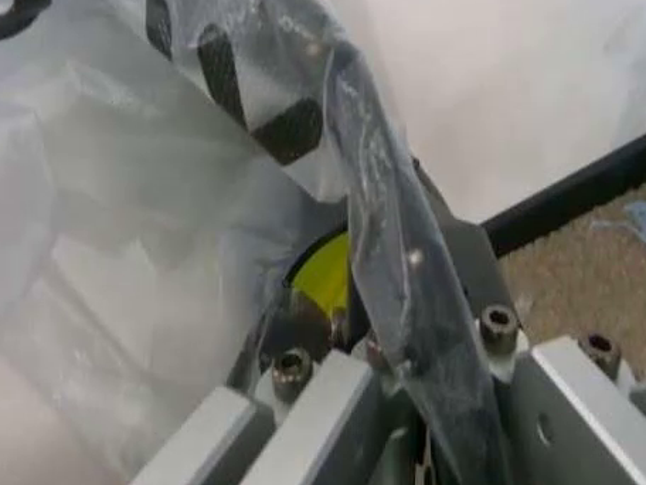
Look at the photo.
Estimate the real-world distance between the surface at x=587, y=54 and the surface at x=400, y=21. Around 17.6 cm, point to point.
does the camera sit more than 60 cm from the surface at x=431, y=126 no
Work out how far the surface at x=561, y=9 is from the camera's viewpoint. I'd estimate 37.2 cm.
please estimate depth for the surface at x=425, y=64 About 40.4 cm.
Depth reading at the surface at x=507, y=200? That's 49.2 cm.
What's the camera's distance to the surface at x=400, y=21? It's about 38.1 cm away.
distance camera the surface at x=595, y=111 I'd estimate 42.8 cm.
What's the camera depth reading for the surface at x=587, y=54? Roughly 39.5 cm from the viewpoint.
